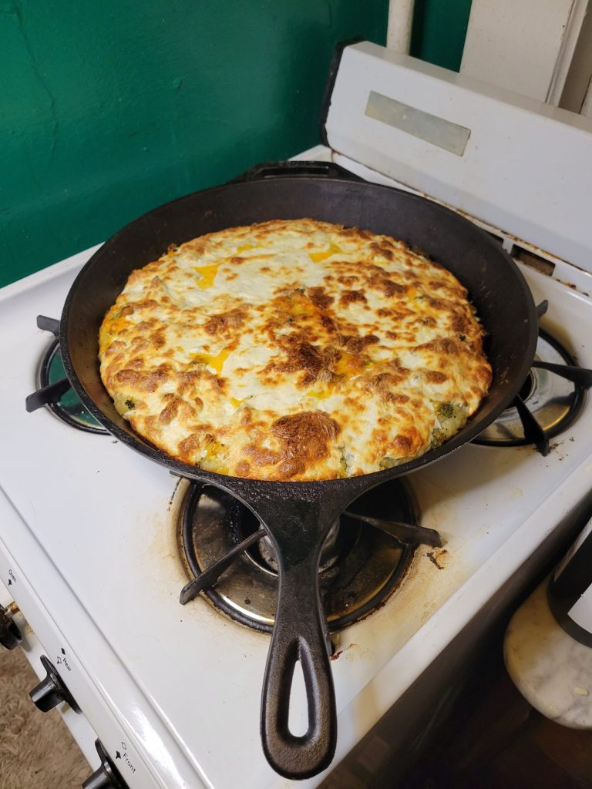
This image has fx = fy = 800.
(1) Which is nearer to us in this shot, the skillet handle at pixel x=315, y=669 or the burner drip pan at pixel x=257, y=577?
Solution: The skillet handle is closer.
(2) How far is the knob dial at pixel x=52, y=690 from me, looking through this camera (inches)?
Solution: Its depth is about 20.6 inches.
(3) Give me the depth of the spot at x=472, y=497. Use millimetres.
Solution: The depth is 542 millimetres.
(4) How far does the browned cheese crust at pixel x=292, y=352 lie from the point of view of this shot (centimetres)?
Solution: Looks like 57.7 centimetres.
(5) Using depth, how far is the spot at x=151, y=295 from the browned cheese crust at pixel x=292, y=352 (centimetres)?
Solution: Close to 13.0 centimetres.
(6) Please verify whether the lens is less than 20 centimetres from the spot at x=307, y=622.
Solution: no
